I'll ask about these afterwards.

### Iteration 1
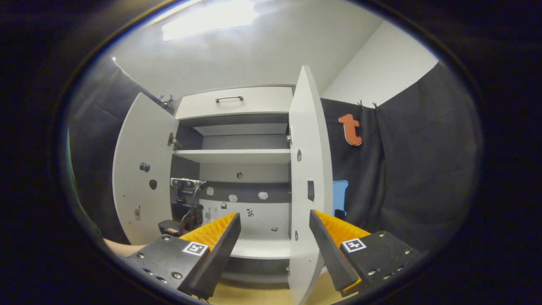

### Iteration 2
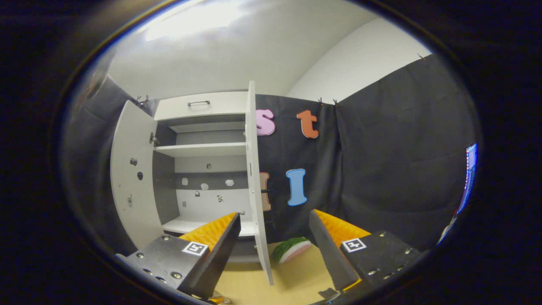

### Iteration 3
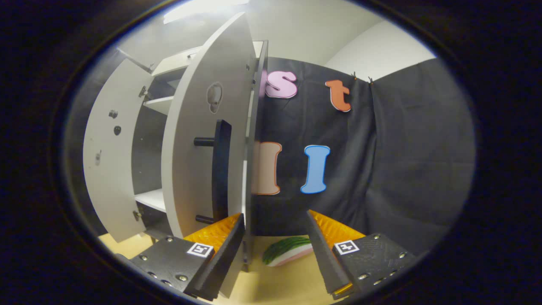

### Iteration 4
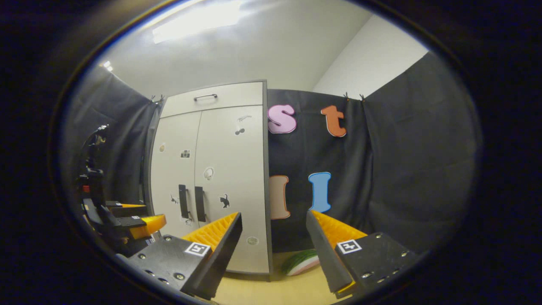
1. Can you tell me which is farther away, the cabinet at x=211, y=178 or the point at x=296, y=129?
the point at x=296, y=129
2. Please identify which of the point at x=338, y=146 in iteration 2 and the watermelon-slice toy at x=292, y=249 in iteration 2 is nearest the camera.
the watermelon-slice toy at x=292, y=249 in iteration 2
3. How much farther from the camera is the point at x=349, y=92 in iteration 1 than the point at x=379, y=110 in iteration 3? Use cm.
73.4cm
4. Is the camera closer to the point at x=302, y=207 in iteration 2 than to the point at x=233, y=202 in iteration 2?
no
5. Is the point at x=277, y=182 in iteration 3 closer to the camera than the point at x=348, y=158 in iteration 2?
yes
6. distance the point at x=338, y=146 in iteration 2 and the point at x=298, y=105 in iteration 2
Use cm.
53.1cm
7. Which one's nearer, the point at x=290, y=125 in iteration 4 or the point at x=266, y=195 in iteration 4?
the point at x=266, y=195 in iteration 4
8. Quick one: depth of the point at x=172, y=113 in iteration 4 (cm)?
48.3cm
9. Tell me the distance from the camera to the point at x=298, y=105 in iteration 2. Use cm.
110.8cm
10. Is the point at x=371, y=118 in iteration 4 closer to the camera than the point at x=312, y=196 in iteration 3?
no
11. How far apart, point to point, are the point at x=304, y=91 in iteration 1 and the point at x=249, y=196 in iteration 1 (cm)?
59.4cm
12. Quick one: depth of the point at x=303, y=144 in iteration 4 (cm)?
83.4cm
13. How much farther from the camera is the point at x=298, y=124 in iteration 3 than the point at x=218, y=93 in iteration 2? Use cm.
12.8cm
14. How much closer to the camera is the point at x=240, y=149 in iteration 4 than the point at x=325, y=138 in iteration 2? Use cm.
63.4cm
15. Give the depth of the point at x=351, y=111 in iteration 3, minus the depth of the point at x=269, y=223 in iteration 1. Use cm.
13.3cm
